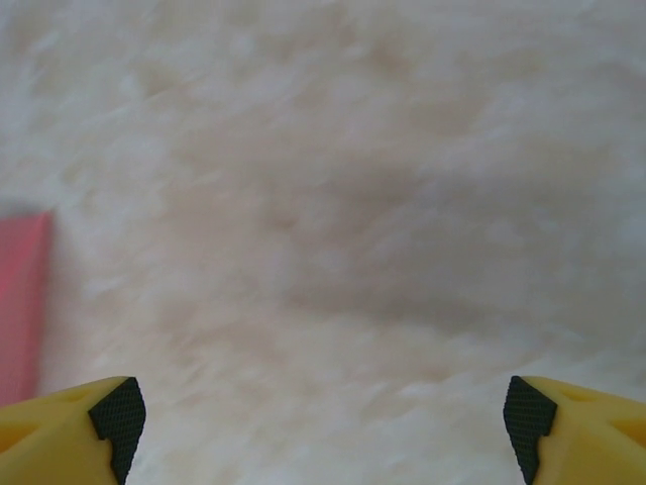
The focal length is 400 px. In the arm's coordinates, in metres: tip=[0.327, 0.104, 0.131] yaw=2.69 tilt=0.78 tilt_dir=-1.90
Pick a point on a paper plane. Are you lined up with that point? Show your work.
Paper plane: at (21, 302)
Spot straight below the gripper: (352, 386)
Error right in the image ≈ -0.203 m
Error up in the image ≈ 0.049 m
Image right, in the arm's axes = (cos(yaw), sin(yaw)) = (cos(2.69), sin(2.69)) = (-0.900, 0.436)
Image up, in the arm's axes = (-sin(yaw), cos(yaw)) = (-0.436, -0.900)
Move = error right × image right + error up × image up = -0.203 × (-0.900, 0.436) + 0.049 × (-0.436, -0.900) = (0.161, -0.133) m
Goal = tip + move = (0.327, 0.104) + (0.161, -0.133) = (0.488, -0.029) m
Length of the move = √(0.161² + (-0.133)²) = 0.209 m
Lined up (within 0.02 m)? 0.209 ≥ 0.02, so no
